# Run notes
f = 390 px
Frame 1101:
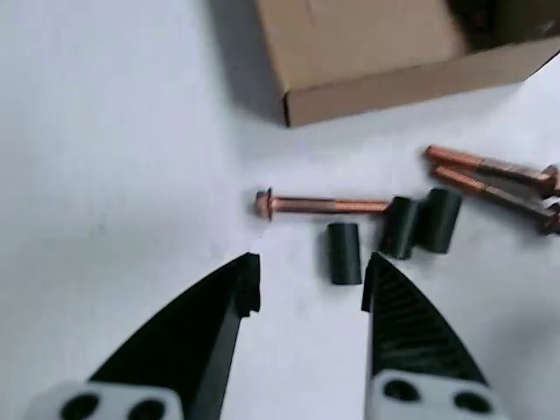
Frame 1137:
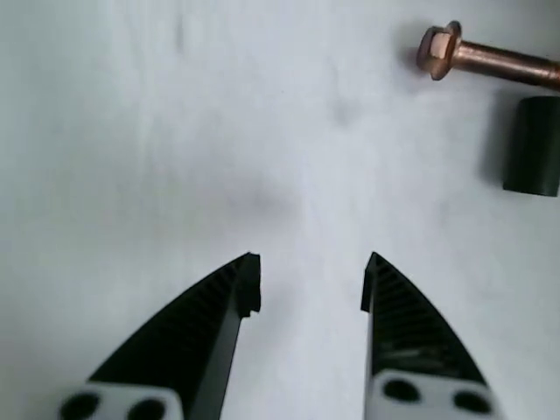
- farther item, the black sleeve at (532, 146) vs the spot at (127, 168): The spot at (127, 168).
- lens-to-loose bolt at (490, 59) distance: 14.6 cm.
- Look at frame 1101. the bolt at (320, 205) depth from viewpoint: 22.4 cm.
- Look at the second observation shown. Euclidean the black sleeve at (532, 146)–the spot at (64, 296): 19.8 cm.
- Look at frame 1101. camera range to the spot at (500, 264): 22.4 cm.
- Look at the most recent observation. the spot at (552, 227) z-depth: 15.9 cm.
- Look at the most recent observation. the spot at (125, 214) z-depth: 17.0 cm.
